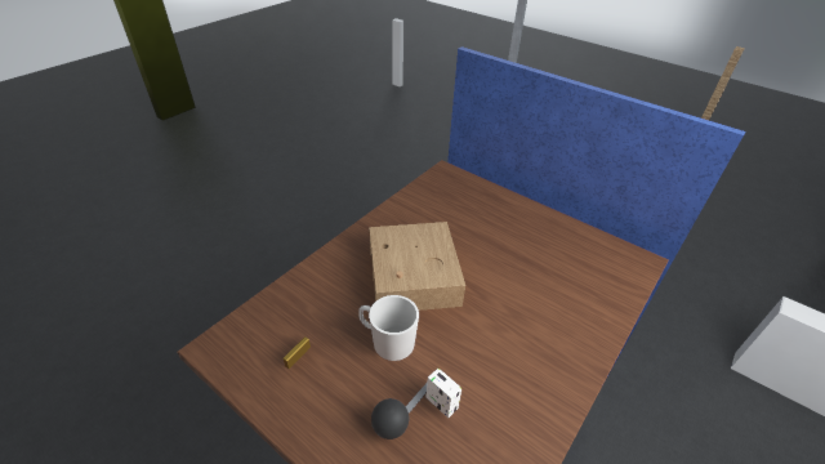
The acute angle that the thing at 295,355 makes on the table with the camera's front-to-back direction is 32°.
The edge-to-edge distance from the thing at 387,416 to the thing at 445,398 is 2.2 inches.
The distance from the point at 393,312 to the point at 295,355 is 8.3 inches.
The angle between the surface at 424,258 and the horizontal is 7°.
